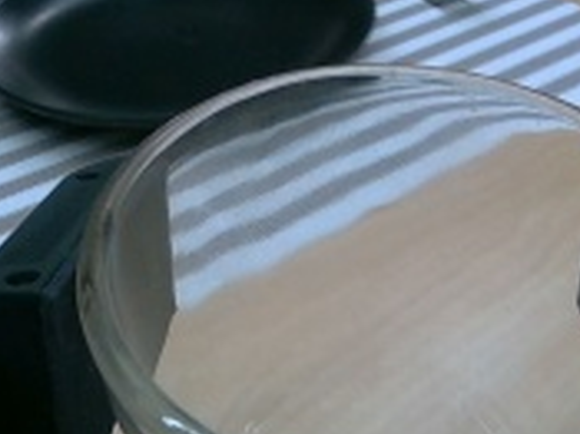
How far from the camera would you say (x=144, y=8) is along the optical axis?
42.1cm

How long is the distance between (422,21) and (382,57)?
5.2cm

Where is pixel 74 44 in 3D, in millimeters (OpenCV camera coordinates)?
(-117, -94, 393)

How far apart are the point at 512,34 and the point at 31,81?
0.865ft

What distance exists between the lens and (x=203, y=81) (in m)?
0.365

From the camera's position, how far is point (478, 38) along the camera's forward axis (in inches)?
15.96

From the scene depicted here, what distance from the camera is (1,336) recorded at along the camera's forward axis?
0.072 m

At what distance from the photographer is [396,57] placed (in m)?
0.391

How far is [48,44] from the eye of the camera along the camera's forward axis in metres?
0.392

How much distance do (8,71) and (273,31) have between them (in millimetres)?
140

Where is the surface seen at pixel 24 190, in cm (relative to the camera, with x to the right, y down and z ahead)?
(-11.6, -1.2, 31.8)

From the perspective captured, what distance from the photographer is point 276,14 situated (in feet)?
1.342

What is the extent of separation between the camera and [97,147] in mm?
341

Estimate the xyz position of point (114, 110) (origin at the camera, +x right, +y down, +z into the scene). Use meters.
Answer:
(-0.081, -0.049, 0.335)

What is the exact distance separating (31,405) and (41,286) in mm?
13

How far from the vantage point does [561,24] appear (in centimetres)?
41.3
